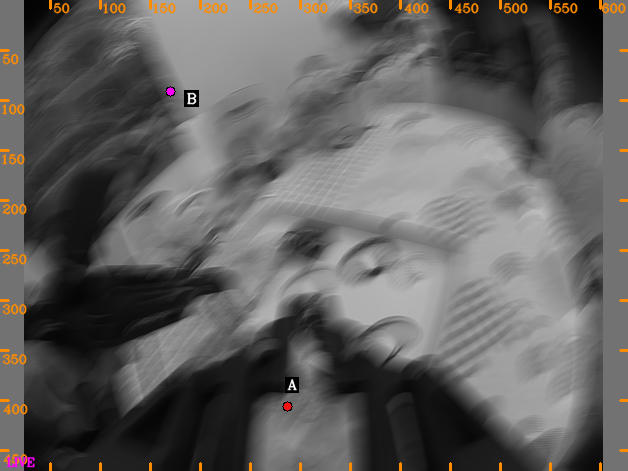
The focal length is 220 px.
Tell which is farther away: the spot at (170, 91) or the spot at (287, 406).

the spot at (170, 91)

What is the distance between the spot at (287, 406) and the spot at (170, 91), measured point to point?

67.5cm

